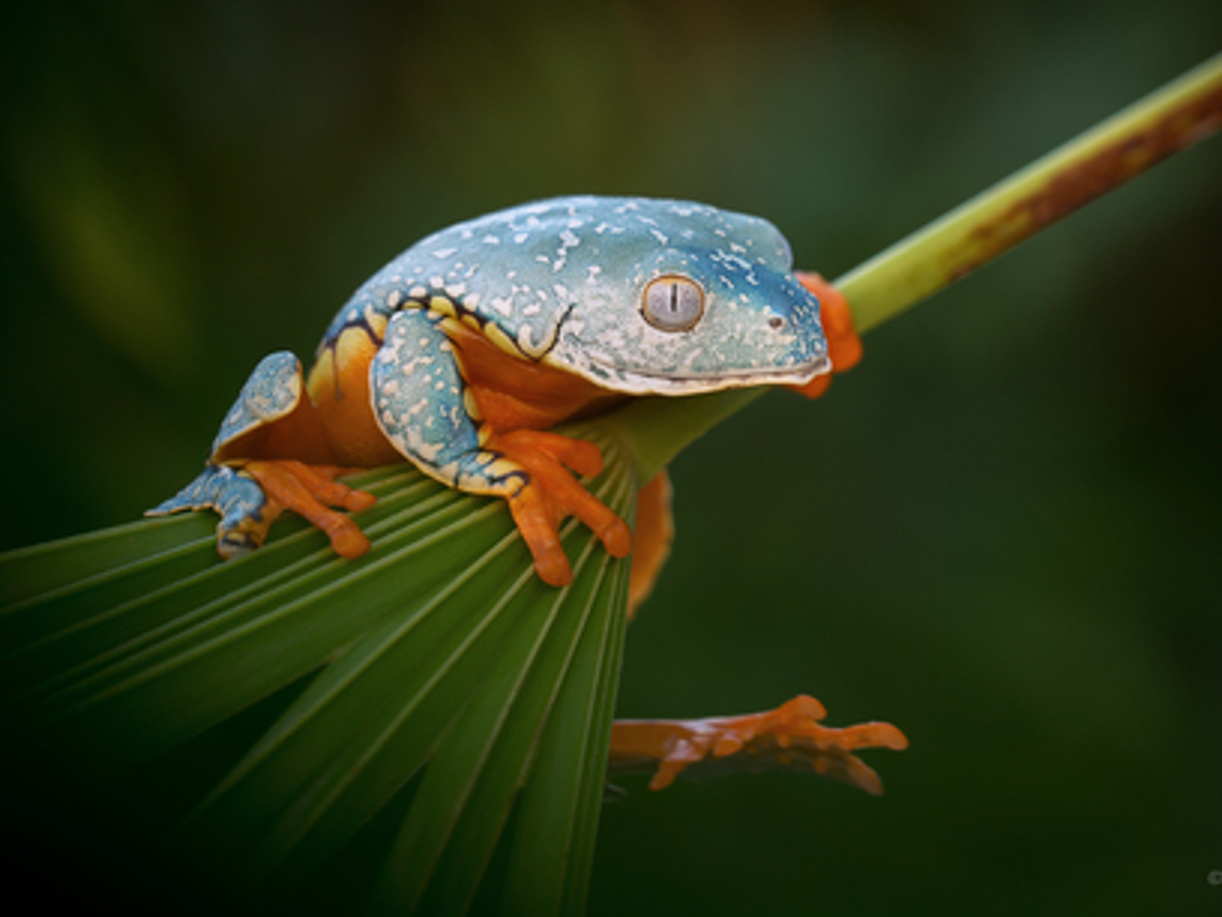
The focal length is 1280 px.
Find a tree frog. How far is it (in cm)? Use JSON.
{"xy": [528, 376], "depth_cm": 11.0}
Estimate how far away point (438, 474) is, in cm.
10.2
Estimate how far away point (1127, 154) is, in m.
0.11
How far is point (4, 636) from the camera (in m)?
0.09
